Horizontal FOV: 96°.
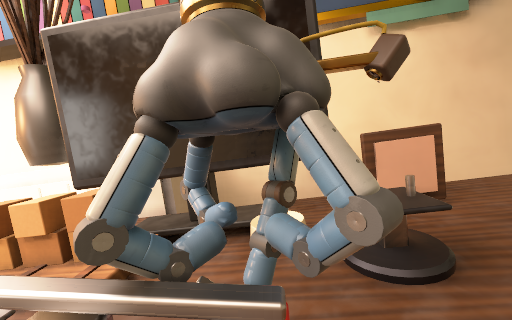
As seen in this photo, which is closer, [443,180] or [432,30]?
[443,180]

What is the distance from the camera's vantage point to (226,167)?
0.53 metres

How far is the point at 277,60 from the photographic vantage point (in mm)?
132

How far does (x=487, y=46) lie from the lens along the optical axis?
1.17m

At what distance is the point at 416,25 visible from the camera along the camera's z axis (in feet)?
3.90

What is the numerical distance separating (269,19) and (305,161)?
47.2cm

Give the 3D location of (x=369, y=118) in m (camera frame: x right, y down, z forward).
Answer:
(0.608, -0.222, 1.249)

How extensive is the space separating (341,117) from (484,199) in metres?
0.81

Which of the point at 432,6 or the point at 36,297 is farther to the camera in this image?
the point at 432,6

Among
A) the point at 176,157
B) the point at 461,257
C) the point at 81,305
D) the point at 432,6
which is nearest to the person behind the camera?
the point at 81,305

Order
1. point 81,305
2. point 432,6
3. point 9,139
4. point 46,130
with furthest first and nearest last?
point 9,139 > point 432,6 > point 46,130 > point 81,305

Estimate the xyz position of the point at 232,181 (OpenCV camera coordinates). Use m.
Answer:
(-0.135, 0.123, 1.337)

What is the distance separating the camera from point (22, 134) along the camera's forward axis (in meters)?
0.88

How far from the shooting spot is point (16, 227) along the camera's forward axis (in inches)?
16.12

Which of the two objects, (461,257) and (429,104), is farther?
(429,104)

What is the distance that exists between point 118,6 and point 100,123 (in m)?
1.01

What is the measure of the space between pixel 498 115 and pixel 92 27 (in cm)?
175.2

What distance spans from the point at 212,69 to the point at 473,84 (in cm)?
161.0

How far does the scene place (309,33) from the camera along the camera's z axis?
48.6 cm

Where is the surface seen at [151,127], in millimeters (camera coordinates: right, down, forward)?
(-55, -17, 124)

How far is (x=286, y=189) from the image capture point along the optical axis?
186 mm

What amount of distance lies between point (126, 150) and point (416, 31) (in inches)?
60.39

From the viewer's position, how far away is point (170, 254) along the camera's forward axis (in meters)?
0.13
